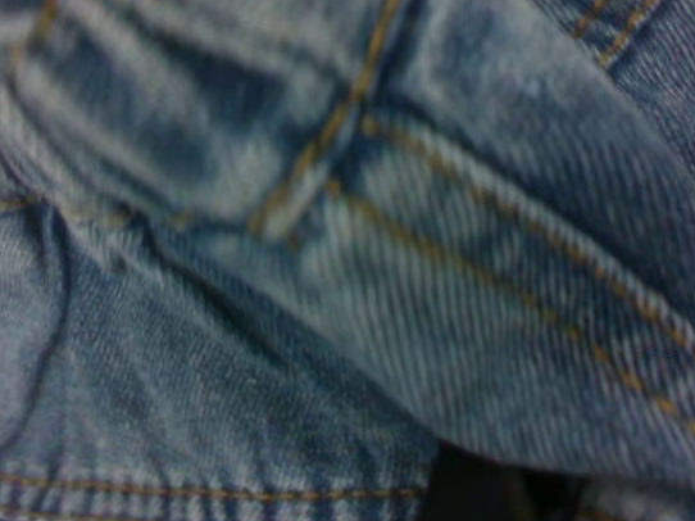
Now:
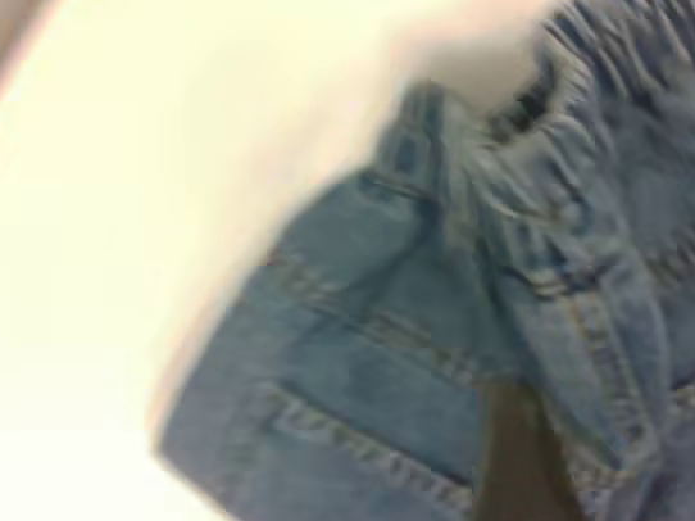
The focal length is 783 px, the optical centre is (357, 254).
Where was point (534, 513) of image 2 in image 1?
on the gripper
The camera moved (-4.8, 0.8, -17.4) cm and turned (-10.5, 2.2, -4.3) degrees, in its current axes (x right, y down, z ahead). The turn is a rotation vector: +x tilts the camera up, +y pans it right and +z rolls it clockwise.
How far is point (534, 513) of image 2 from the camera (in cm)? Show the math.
Match in image 1: it moves with the camera, so can't triangulate
Depth ≈ 8.8 cm
